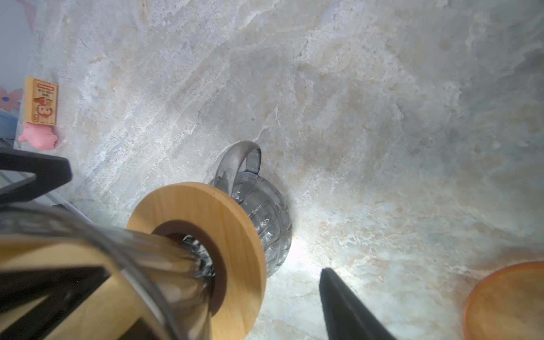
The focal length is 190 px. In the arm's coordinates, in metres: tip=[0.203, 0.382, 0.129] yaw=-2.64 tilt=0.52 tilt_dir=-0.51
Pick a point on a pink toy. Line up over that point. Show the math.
Pink toy: pixel (40, 138)
Where the gripper would land: (259, 270)
Error right in the picture ~ -0.370 m
Error up in the picture ~ 0.091 m
Picture right, in the arm's axes = (cos(yaw), sin(yaw)) = (cos(-2.64), sin(-2.64)) = (-0.877, -0.481)
Picture up, in the arm's axes = (-sin(yaw), cos(yaw)) = (0.481, -0.877)
Move = error right * picture right + error up * picture up = -0.370 * (-0.877, -0.481) + 0.091 * (0.481, -0.877) = (0.368, 0.098) m
Target = tip + move = (0.203, 0.382) + (0.368, 0.098) = (0.571, 0.480) m
Length of the move = sqrt(0.368**2 + 0.098**2) = 0.381 m
Lined up already (within 0.02 m)? 0.381 >= 0.02, so no
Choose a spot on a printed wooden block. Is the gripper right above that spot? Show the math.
Printed wooden block: pixel (41, 101)
Where the gripper would land: (259, 270)
Error right in the picture ~ -0.360 m
Error up in the picture ~ 0.142 m
Picture right, in the arm's axes = (cos(yaw), sin(yaw)) = (cos(-2.64), sin(-2.64)) = (-0.877, -0.481)
Picture up, in the arm's axes = (-sin(yaw), cos(yaw)) = (0.481, -0.877)
Move = error right * picture right + error up * picture up = -0.360 * (-0.877, -0.481) + 0.142 * (0.481, -0.877) = (0.384, 0.049) m
Target = tip + move = (0.203, 0.382) + (0.384, 0.049) = (0.587, 0.431) m
Length of the move = sqrt(0.384**2 + 0.049**2) = 0.387 m
Lined up (within 0.02 m)? 0.387 >= 0.02, so no
